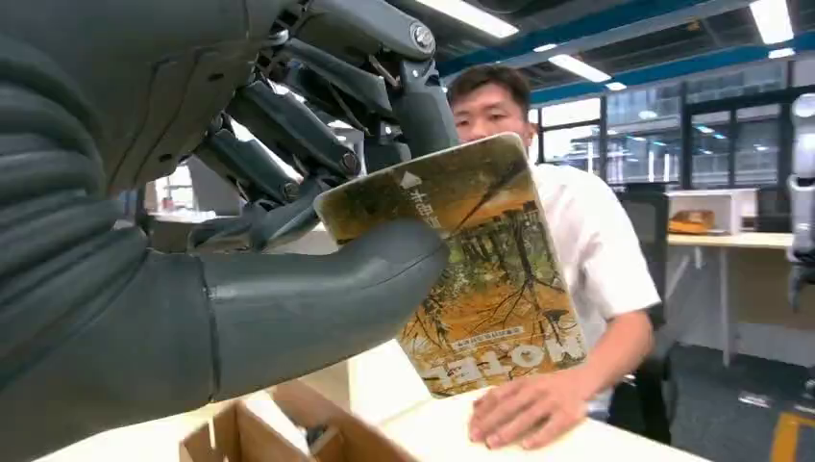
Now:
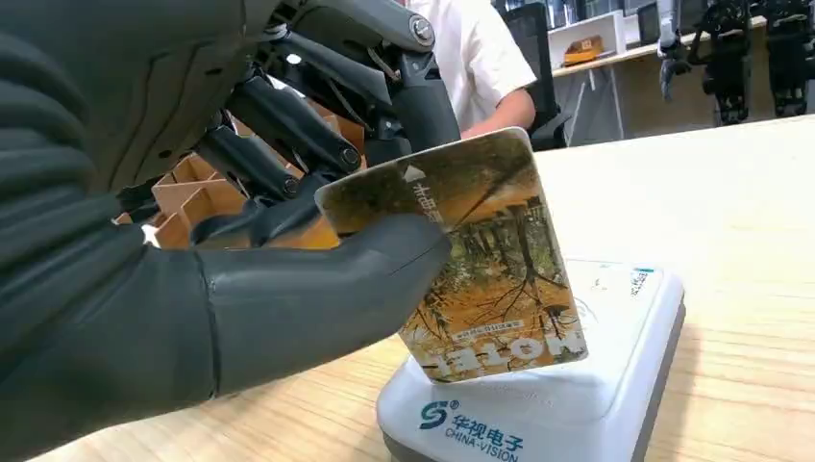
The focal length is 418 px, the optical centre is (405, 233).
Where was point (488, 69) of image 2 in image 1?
[603, 276]
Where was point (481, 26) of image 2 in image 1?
[603, 228]
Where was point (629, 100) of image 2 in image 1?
[738, 286]
